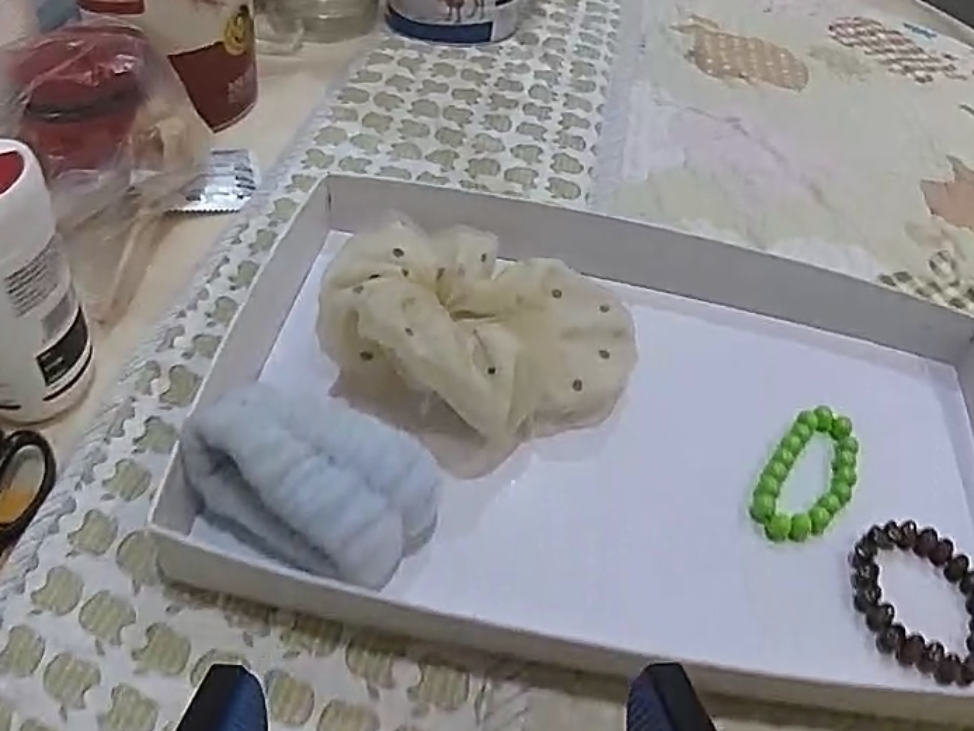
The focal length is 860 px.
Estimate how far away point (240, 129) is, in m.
0.476
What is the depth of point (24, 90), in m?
0.342
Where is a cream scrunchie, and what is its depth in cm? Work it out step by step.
Location: (484, 334)
Opposite edges: (325, 276), (623, 389)
Apparent size = √((623 - 325)² + (389 - 276)²) = 319 px
True size ≈ 13.1 cm
Depth = focal length · true size / apparent size = 860 · 13.1 / 319 = 35.3 cm
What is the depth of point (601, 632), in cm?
28.7
